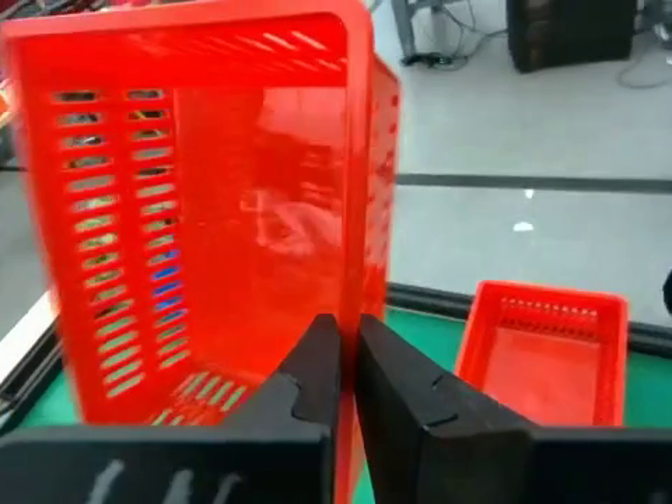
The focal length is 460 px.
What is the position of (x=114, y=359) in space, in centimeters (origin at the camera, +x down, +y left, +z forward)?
(4.2, 8.8, 17.2)

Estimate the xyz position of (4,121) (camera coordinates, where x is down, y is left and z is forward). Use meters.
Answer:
(-0.603, 1.524, 1.962)

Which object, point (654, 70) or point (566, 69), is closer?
point (654, 70)

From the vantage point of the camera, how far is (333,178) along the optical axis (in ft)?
0.55

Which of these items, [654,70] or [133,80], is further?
[654,70]

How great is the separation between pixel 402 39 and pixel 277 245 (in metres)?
2.78

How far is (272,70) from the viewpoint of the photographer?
0.14 meters

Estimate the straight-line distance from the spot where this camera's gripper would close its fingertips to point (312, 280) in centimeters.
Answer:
7.1

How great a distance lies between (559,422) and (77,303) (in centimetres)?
37.6

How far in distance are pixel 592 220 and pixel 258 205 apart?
5.278ft

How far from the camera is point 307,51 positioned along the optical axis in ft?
0.38

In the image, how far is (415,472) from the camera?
0.208 feet

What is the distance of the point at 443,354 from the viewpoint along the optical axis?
46.0 centimetres

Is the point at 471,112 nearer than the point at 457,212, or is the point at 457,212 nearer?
the point at 457,212

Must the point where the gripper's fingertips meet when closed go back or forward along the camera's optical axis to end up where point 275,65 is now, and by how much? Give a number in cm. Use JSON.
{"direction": "forward", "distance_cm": 2.4}

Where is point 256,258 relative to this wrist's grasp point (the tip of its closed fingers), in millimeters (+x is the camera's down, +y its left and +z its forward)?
(-17, 34, 75)

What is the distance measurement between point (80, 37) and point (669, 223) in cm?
170.2

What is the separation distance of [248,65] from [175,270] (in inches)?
3.68

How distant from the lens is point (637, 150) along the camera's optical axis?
1677mm

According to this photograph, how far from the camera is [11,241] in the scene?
2.78 meters

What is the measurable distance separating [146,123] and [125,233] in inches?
1.66

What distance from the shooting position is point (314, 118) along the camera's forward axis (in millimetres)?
163

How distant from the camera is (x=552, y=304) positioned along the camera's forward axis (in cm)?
40.8

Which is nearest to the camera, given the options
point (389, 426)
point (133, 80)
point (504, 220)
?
point (389, 426)

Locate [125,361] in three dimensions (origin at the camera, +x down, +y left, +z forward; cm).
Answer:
(4.3, 8.3, 17.2)

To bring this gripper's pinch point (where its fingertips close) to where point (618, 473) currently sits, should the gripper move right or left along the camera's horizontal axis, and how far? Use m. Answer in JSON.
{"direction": "right", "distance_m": 0.021}

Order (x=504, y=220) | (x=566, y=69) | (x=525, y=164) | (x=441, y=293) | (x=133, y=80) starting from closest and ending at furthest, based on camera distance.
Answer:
(x=133, y=80), (x=441, y=293), (x=504, y=220), (x=525, y=164), (x=566, y=69)
